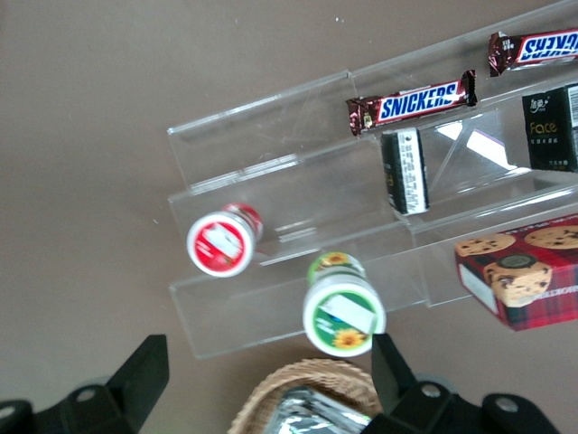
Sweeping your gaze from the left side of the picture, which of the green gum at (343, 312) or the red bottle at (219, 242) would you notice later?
the green gum
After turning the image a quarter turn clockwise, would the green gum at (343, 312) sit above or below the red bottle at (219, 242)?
below
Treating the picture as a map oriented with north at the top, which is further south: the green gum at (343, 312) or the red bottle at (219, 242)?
the green gum
